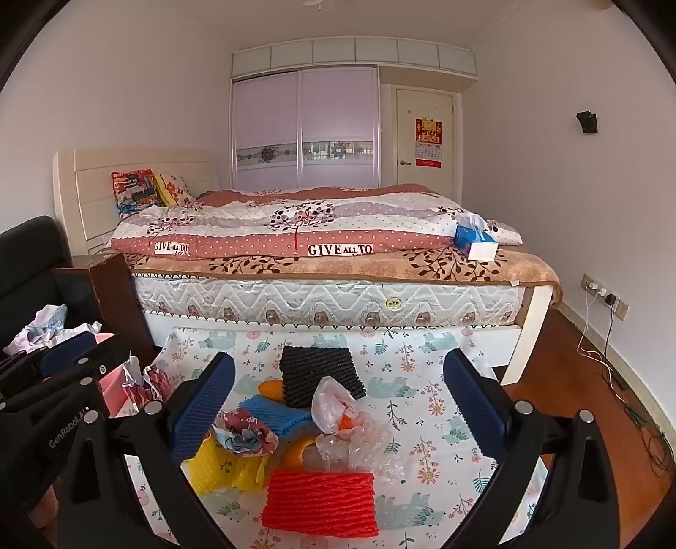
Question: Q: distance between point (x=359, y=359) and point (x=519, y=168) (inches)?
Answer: 96.8 in

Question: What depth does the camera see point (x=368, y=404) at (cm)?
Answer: 28.5 cm

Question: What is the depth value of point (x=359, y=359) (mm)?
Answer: 363 mm

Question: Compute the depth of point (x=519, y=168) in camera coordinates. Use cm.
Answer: 181.7 cm

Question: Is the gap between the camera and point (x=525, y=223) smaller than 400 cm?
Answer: yes

